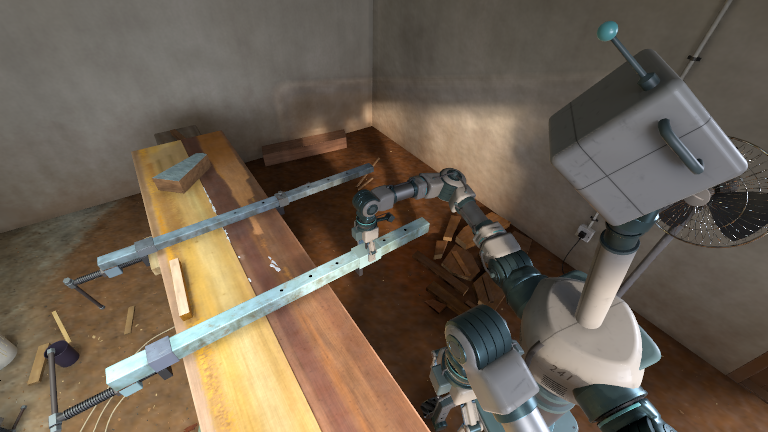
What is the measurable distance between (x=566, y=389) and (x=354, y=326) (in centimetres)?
54.8

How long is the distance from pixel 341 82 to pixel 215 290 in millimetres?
2601

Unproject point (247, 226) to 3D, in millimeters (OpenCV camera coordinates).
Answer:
(-526, 40, 1252)

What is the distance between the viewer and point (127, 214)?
2.449m

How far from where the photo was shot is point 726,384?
1.649 metres

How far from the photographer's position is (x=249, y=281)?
1.062m

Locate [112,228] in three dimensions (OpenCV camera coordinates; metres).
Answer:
(-1.950, 0.090, 2.335)

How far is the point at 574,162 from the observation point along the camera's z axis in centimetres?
38.5

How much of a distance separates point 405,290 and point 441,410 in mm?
787

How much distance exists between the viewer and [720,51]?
1.283m

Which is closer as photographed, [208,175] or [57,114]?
[208,175]

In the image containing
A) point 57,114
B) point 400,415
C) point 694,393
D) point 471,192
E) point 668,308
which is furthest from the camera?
point 57,114

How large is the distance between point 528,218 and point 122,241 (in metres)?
2.856

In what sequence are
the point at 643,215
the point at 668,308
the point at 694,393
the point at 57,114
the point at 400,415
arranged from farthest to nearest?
the point at 57,114, the point at 668,308, the point at 694,393, the point at 400,415, the point at 643,215

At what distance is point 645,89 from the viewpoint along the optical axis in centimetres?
33.2

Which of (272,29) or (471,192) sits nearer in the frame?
(471,192)

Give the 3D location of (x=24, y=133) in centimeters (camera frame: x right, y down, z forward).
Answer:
(-227.3, -52.2, 205.6)

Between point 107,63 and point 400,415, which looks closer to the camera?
point 400,415

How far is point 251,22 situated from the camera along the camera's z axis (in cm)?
243.1

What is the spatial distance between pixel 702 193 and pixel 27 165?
3.632 meters

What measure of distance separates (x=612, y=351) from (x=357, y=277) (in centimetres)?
155.7

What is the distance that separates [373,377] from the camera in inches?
33.37

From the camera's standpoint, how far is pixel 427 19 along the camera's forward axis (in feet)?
8.004
